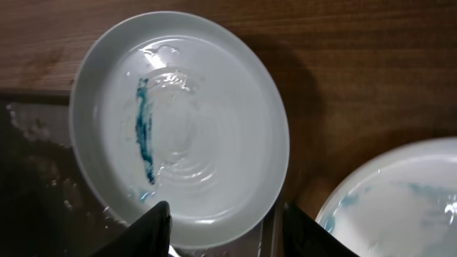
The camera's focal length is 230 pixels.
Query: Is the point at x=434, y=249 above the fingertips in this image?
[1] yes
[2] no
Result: [2]
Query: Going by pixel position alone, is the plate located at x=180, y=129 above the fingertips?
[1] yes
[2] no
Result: [1]
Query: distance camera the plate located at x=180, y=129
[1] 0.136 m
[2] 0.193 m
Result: [2]
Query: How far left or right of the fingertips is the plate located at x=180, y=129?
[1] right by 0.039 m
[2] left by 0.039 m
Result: [2]
